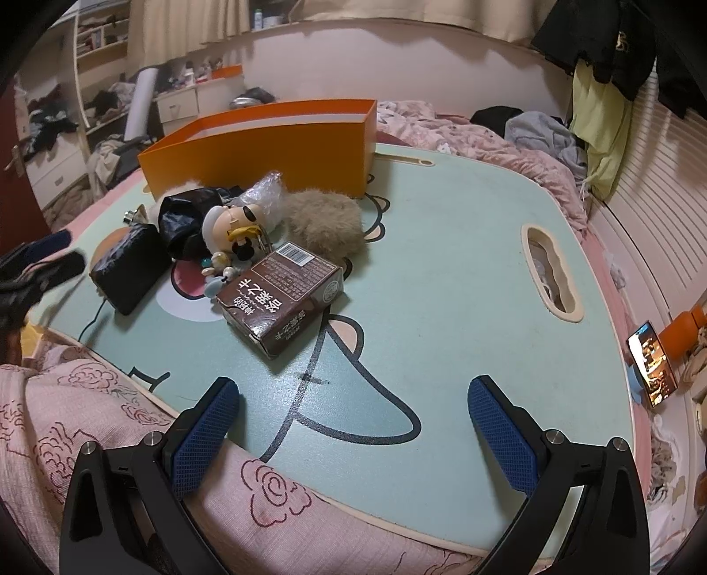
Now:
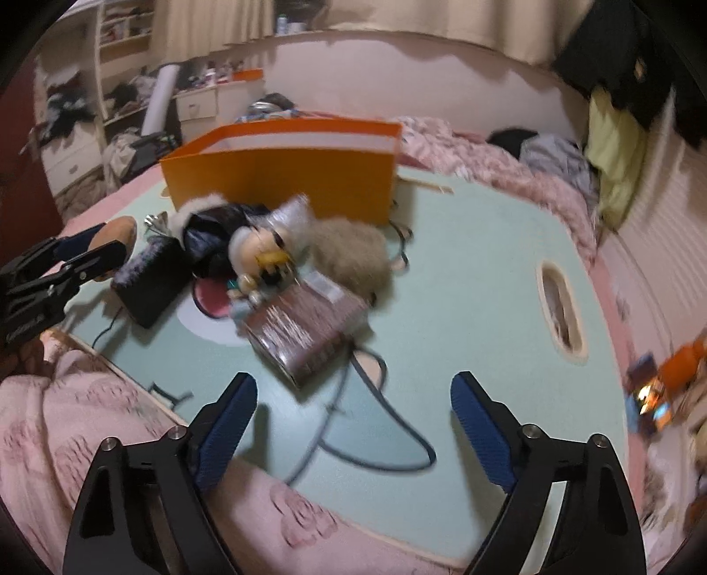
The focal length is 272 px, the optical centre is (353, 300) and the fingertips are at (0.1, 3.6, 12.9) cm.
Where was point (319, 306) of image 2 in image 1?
[291, 275]
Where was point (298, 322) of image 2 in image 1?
[270, 292]
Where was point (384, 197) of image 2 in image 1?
[358, 169]
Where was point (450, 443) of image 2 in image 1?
[437, 412]
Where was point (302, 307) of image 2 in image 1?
[273, 277]
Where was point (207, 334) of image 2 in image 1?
[184, 314]
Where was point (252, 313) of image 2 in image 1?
[225, 286]
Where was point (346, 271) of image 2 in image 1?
[318, 238]
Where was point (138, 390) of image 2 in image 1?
[118, 374]
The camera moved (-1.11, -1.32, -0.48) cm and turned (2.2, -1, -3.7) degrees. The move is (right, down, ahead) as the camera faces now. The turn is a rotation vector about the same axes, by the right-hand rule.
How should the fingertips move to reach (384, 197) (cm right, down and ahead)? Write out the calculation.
In image 1: (358, 169)
Lens distortion: too large to triangulate
Depth by eye ≈ 20.4 cm
Right of the camera ≈ 2.4 cm
Down from the camera ≈ -8.2 cm
Offset = (right, down, depth) - fingertips = (2.4, -8.2, 20.4) - (0.1, 3.6, 12.9) = (2.3, -11.8, 7.5) cm
Between the fingers? no
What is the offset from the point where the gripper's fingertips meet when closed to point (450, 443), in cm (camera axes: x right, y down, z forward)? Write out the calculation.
In image 1: (437, 412)
Lens distortion: too large to triangulate
Depth by eye ≈ 11.0 cm
Right of the camera ≈ 4.6 cm
Down from the camera ≈ 6.8 cm
Offset = (right, down, depth) - fingertips = (4.6, 6.8, 11.0) - (0.1, 3.6, 12.9) = (4.5, 3.2, -1.9) cm
Between the fingers? no
